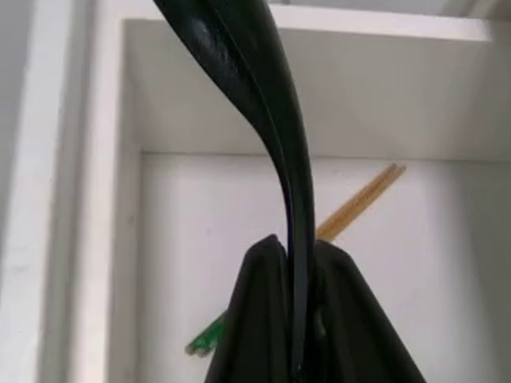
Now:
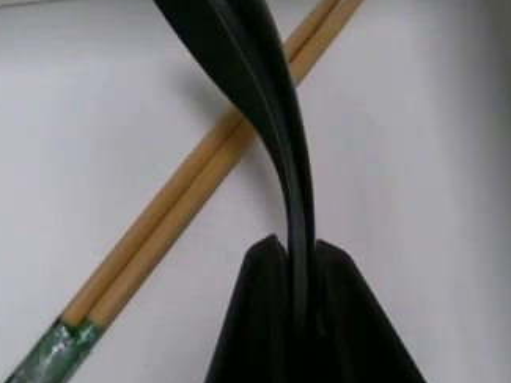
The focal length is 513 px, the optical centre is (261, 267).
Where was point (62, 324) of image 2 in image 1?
hidden
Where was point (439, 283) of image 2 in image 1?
[431, 307]
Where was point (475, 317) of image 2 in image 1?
[447, 325]
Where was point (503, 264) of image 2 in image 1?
[463, 304]
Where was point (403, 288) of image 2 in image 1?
[414, 305]
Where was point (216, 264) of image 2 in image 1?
hidden
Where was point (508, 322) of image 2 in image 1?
[463, 331]
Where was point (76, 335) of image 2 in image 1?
hidden
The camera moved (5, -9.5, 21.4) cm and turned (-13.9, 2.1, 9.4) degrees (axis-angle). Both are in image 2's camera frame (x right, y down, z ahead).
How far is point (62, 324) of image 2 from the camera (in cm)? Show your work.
Match in image 1: hidden, so can't triangulate
Depth ≈ 17.2 cm
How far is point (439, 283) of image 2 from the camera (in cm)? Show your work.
Match in image 1: (431, 307)
Lens distortion: small
With the camera's turn undone = (431, 307) rotated by (13.9, -2.1, -9.4) degrees = (407, 155)
Disparity in y = 155 - 283 = -128 px
Pixels from centre = 155 - 267 = -112 px
Depth = (focal length × move down - pixels from centre × move ahead) / disparity = (513 × (-9.5) - (-112) × 21.4) / (-128) = (-4873.5 - (-2396.8)) / (-128) = -2476.7 / (-128) = 19.3 cm
